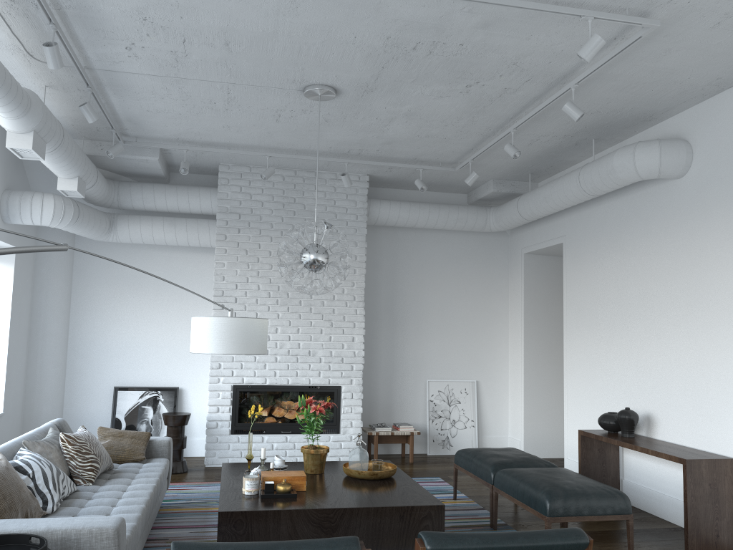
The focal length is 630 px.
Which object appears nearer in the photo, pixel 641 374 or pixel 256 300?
pixel 641 374

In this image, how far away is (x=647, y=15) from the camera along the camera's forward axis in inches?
141

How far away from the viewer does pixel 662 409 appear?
5.13 m

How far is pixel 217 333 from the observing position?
3421mm

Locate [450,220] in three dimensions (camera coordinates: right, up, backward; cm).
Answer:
(100, 64, -751)

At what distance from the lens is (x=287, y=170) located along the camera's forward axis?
7028 millimetres

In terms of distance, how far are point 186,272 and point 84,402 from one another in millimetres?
1782

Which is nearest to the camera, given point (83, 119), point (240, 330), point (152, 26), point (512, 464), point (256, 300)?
point (240, 330)

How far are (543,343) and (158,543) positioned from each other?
16.7ft

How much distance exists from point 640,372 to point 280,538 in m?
3.45

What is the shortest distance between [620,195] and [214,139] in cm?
384

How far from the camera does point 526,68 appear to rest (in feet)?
14.2

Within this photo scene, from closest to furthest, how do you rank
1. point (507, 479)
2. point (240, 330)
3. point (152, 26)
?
point (240, 330), point (152, 26), point (507, 479)

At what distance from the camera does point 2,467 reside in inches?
125

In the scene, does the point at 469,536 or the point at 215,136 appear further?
the point at 215,136

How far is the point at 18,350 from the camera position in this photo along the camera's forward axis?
6.31 metres

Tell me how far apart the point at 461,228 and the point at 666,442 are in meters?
3.47

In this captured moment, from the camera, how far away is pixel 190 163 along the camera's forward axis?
22.8ft

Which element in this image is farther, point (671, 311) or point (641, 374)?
point (641, 374)

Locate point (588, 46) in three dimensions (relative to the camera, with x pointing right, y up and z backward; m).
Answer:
(1.20, 1.23, -3.42)

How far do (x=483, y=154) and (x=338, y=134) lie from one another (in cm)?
152

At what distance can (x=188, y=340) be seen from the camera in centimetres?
722

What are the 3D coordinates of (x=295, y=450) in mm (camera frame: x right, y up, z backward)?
(-754, -1871, -6785)
